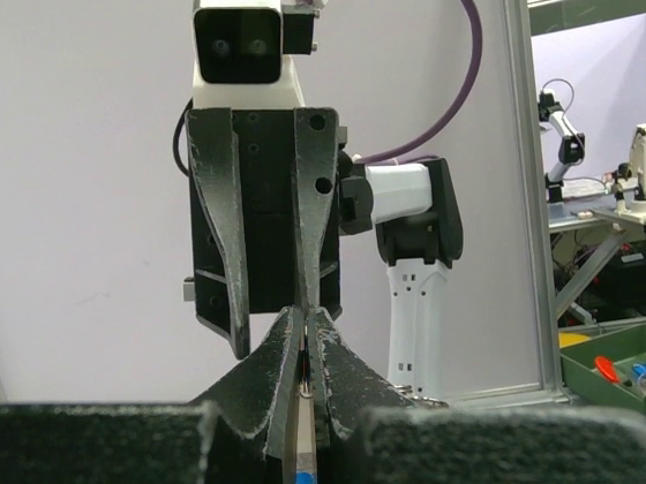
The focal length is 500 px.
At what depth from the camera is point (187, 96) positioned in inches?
30.25

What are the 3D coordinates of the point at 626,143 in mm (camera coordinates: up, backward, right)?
(502, -2576, 1550)

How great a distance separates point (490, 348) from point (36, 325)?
0.781 meters

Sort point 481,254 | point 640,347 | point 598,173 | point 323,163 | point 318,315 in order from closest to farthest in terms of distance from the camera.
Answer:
point 318,315 < point 323,163 < point 481,254 < point 640,347 < point 598,173

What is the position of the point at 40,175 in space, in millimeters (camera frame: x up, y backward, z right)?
(108, -801, -459)

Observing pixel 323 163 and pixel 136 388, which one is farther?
pixel 136 388

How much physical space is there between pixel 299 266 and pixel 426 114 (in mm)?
607

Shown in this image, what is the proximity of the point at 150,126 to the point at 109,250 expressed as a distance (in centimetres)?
21.9

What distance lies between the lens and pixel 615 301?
230.0cm

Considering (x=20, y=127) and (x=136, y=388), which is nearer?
(x=20, y=127)

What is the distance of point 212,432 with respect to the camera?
35 mm

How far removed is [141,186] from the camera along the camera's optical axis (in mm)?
801

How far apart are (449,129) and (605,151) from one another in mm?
2262

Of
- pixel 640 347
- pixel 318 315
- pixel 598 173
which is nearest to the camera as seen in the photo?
pixel 318 315

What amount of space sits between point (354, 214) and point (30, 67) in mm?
654

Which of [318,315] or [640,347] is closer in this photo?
[318,315]

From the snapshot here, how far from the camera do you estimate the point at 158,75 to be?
762 millimetres

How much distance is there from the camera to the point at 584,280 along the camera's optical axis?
201.6 centimetres

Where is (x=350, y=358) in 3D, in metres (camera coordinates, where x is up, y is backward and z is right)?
(-0.024, -0.100, 0.005)

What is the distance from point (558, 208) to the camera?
2.197 m

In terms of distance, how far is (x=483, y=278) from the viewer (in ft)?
2.594

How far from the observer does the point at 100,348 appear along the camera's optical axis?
86.5 centimetres

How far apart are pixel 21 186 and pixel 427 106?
65.9 cm
